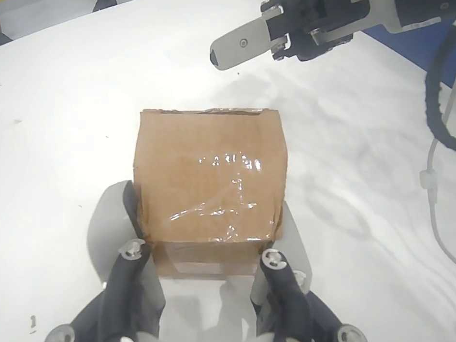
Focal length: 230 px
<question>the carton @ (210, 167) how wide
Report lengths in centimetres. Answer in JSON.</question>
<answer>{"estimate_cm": 7.0}</answer>
